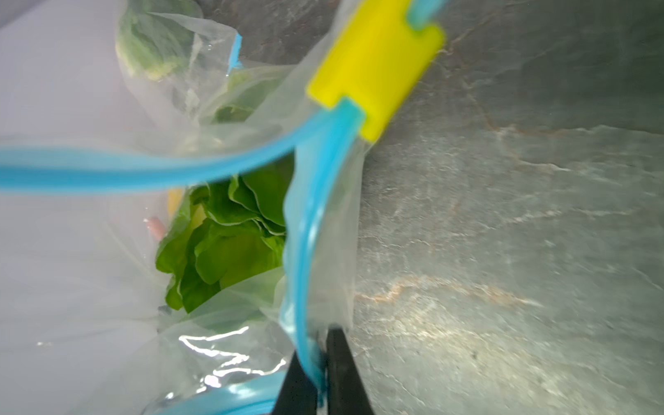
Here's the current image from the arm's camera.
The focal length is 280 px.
Next: depth of the spot at 470,362 minus depth of the spot at 587,175. (in centimeters) Digits only.
5.1

What is the true 3D distance from the spot at 492,96 to the spot at 487,326 in centimeters? Digits only.
14.4

Relative to the camera, is the spot at 498,295 farther off than the spot at 600,26? Reply YES or NO.
YES

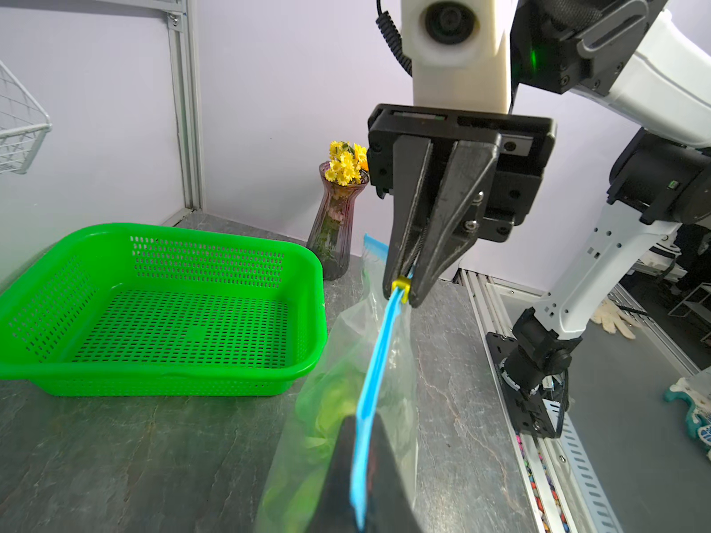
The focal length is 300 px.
Next: depth of the spot at 23,463 minus depth of the spot at 443,177. (in centimeters) Digits only.
18.3

What is the true 3D distance from the spot at 443,177 to the spot at 219,147 in centimeters? Digits only.
70.5

Relative to the camera, is the spot at 319,140 farther off than the spot at 467,462? Reply YES or NO.
YES

